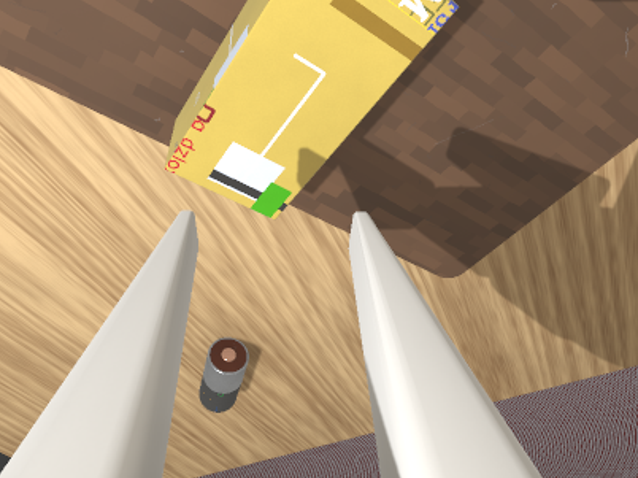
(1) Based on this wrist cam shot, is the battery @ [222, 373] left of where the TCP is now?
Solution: Yes.
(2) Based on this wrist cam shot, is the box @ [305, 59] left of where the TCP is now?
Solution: No.
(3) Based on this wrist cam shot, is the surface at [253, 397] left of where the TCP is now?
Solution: Yes.
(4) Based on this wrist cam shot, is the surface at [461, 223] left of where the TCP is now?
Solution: No.
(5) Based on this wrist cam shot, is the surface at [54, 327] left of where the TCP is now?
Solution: Yes.
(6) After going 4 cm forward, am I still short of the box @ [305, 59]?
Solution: Yes.
